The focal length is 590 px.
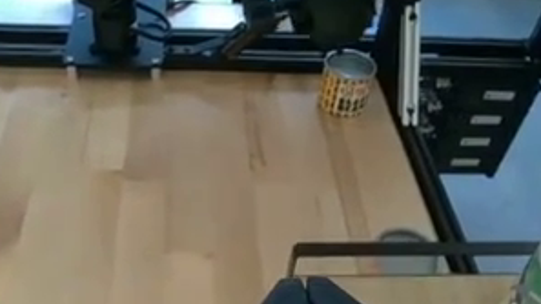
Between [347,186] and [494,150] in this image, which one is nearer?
[347,186]

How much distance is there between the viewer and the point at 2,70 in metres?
0.757

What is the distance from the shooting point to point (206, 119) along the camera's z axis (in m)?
0.726

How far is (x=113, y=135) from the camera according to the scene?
26.93 inches

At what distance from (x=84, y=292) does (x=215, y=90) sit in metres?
0.339

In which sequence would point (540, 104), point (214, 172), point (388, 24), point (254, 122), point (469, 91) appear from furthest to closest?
point (540, 104)
point (469, 91)
point (388, 24)
point (254, 122)
point (214, 172)

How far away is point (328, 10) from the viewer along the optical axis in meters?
0.608

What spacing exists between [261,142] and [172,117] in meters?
0.115

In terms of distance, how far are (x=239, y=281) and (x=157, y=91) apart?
307 millimetres

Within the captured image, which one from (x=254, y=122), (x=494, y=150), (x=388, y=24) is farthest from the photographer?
(x=494, y=150)

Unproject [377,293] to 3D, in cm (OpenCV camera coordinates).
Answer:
(6.9, 9.3, 38.1)

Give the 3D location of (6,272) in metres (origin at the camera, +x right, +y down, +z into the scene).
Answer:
(-0.246, 0.112, 0.529)

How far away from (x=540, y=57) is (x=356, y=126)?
1.037ft

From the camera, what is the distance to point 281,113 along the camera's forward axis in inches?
29.58

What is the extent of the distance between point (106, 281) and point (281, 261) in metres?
0.168

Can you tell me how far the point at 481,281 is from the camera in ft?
1.308

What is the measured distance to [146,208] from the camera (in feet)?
1.991

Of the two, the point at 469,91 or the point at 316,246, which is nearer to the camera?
the point at 316,246

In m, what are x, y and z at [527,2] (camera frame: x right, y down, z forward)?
(1.285, -0.743, 3.082)

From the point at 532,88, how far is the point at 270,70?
376 mm

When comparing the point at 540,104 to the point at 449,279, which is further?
the point at 540,104

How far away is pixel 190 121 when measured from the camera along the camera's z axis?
2.360ft

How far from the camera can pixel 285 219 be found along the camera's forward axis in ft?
2.026
